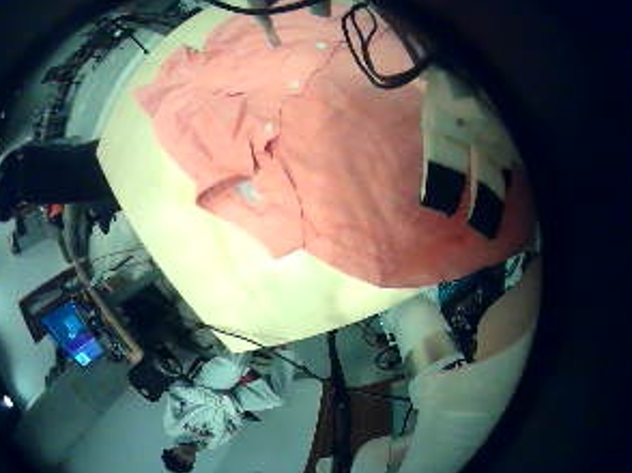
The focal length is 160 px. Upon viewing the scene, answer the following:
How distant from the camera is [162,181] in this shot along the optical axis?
0.207m

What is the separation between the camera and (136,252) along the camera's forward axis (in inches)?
39.64

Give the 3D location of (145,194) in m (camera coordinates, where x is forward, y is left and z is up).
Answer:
(0.210, 0.338, 0.113)

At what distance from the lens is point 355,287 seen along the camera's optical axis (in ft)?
0.845

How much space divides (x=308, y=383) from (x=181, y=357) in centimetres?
154.8

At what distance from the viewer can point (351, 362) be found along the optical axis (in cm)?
52.4

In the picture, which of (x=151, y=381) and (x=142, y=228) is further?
(x=151, y=381)

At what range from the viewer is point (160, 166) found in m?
0.199

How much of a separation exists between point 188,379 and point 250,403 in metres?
0.494

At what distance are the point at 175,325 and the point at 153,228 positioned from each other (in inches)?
76.98

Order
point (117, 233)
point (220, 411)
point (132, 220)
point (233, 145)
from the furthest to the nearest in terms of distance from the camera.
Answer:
point (117, 233)
point (220, 411)
point (132, 220)
point (233, 145)

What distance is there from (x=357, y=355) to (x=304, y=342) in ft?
0.696

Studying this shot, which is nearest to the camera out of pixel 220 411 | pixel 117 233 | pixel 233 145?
pixel 233 145

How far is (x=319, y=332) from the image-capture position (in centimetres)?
28.5

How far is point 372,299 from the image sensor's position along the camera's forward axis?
26.3 centimetres

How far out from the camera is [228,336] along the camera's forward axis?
0.985 ft

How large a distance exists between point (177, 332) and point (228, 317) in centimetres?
192.8

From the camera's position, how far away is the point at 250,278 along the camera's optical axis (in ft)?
0.844

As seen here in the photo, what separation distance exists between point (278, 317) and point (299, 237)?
0.172m

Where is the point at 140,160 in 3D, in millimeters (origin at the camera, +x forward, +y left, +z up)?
(189, 332, 190)

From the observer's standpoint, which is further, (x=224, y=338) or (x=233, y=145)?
(x=224, y=338)

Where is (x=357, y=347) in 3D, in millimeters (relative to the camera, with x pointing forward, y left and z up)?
(501, -175, -369)

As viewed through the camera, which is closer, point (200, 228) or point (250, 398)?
point (200, 228)
